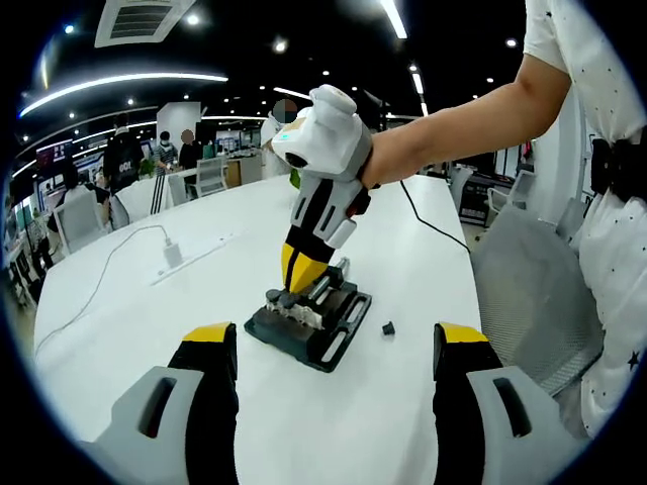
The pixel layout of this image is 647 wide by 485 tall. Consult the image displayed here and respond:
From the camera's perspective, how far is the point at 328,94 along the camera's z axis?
0.14 m

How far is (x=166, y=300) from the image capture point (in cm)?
28.7

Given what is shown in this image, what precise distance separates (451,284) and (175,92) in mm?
6556

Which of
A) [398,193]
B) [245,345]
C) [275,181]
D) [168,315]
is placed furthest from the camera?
[275,181]

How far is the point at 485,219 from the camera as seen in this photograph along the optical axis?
2392 mm

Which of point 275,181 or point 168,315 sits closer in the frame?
point 168,315

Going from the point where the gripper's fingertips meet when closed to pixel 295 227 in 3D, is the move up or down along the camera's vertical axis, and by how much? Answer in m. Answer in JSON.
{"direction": "up", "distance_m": 0.068}

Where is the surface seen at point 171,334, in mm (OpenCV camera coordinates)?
(-236, 146, 224)

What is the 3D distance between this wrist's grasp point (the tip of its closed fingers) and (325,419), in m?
0.13

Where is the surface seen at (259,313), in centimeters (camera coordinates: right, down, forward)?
(-8.8, 9.4, 23.7)

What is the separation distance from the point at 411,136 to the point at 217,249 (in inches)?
18.83

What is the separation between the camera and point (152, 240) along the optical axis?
1.654ft

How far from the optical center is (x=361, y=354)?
233 mm

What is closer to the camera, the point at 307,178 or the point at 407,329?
the point at 307,178

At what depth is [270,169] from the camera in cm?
169.2

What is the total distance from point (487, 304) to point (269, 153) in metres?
1.74

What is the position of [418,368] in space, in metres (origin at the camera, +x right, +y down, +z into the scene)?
(0.103, 0.158, 0.205)

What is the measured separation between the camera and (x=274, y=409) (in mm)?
159

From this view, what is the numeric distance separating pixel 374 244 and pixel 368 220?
0.16m

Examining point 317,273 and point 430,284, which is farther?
point 430,284

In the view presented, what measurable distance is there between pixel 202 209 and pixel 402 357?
0.90 meters

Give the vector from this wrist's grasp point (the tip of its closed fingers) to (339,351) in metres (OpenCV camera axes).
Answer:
(0.006, 0.081, 0.117)

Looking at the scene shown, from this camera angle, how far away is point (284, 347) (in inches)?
8.80

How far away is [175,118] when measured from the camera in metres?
3.97

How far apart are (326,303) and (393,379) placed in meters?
0.14

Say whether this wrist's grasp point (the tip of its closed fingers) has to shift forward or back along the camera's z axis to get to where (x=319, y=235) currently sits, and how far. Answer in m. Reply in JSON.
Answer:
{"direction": "forward", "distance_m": 0.090}

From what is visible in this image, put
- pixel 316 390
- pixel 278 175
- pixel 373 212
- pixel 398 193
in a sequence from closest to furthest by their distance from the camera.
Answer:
pixel 316 390
pixel 373 212
pixel 398 193
pixel 278 175
